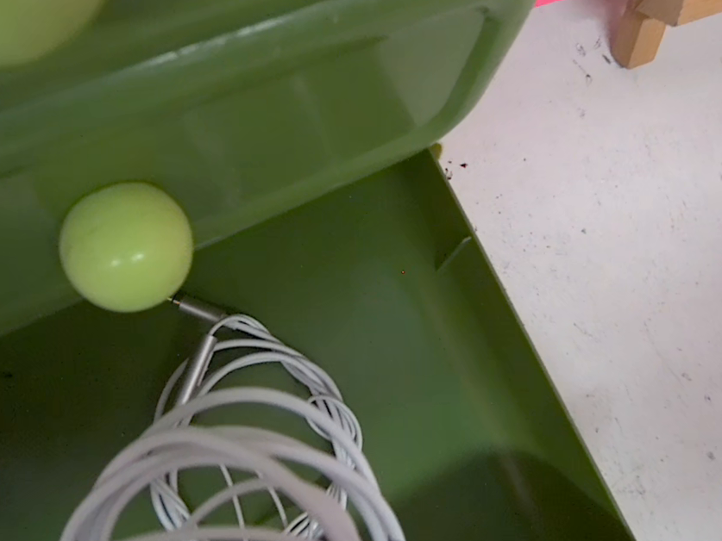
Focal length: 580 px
| the open bottom drawer seen at (543, 484) camera range | 0.214 m |
| pixel (69, 14) camera range | 0.049 m |
| pixel (550, 134) camera range | 0.274 m |
| pixel (291, 13) camera range | 0.090 m |
